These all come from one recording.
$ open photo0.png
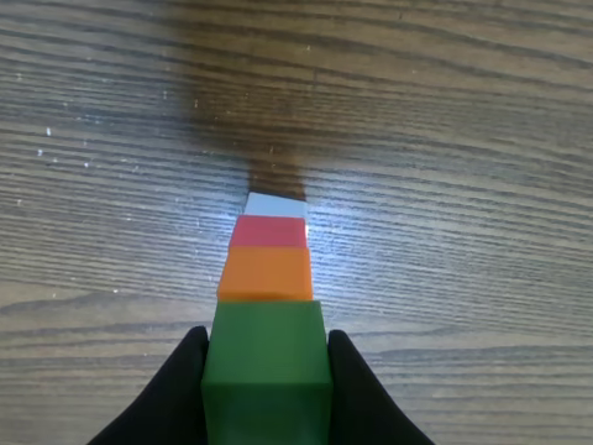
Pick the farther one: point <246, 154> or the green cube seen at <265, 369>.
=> point <246, 154>
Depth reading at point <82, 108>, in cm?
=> 16.1 centimeters
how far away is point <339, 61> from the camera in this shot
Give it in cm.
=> 15.6 centimeters
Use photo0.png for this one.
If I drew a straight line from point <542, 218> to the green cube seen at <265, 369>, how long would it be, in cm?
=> 15.6 centimeters
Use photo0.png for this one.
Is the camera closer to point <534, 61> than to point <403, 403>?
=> yes
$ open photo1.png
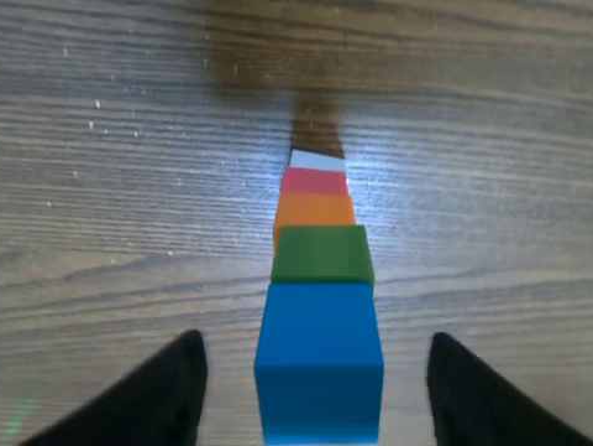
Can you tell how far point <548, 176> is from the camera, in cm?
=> 18.9 centimeters
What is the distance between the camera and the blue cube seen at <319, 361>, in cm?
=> 8.6 centimeters
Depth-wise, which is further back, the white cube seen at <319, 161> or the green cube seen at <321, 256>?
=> the white cube
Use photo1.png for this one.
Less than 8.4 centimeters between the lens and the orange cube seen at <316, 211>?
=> no
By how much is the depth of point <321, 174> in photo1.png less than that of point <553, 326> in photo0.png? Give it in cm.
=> 3.6 centimeters
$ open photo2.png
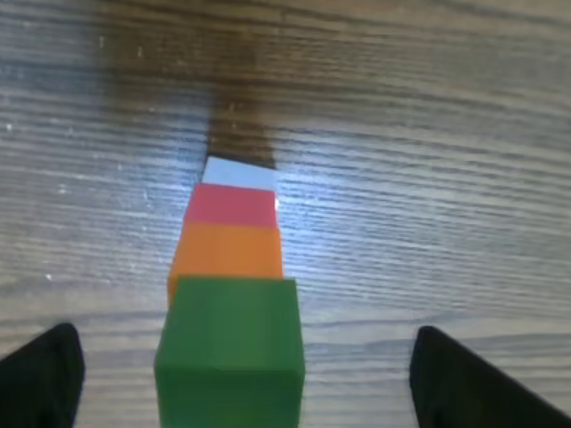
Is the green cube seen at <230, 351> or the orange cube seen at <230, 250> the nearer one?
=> the green cube
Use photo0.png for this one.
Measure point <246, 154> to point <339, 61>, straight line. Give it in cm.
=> 5.2 centimeters
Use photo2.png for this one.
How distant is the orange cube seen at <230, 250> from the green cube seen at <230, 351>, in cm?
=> 3.3 centimeters
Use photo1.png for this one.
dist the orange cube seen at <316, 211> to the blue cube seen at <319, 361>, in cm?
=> 6.4 centimeters
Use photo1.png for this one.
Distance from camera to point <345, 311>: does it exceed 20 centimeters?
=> no
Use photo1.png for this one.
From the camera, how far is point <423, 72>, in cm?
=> 17.2 centimeters
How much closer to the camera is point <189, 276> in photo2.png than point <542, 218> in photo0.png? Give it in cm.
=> 7.6 centimeters
